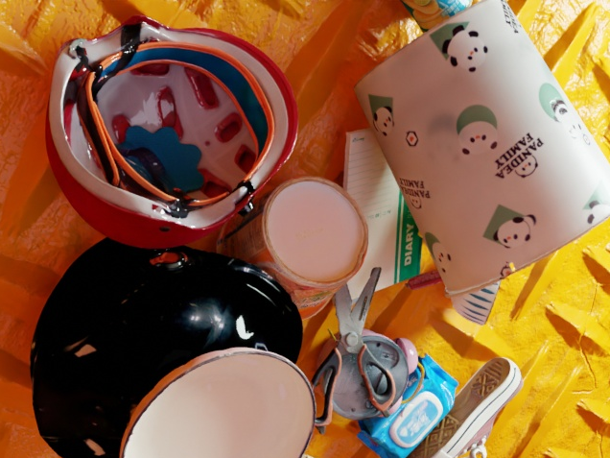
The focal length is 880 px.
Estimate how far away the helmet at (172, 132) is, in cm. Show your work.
Opposite edges: (46, 132), (297, 132)
Physical span ≈ 24.0 cm
Apparent span = 297 − 46 = 251 px
Depth = focal length × physical span / apparent span = 880 × 24.0 / 251 = 84.1 cm
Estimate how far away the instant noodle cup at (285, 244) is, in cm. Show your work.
Opposite edges: (346, 191), (269, 274)
Physical span ≈ 12.2 cm
Apparent span = √((346 − 269)² + (274 − 191)²) = 113 px
Depth = focal length × physical span / apparent span = 880 × 12.2 / 113 = 95.0 cm
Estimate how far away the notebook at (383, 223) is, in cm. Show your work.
Opposite edges: (369, 130), (379, 289)
Physical span ≈ 19.4 cm
Apparent span = √((379 − 369)² + (289 − 130)²) = 159 px
Depth = focal length × physical span / apparent span = 880 × 19.4 / 159 = 107.4 cm
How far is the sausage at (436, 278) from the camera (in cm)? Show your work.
Opposite edges: (407, 282), (516, 268)
Physical span ≈ 13.9 cm
Apparent span = √((516 − 407)² + (282 − 268)²) = 110 px
Depth = focal length × physical span / apparent span = 880 × 13.9 / 110 = 111.2 cm
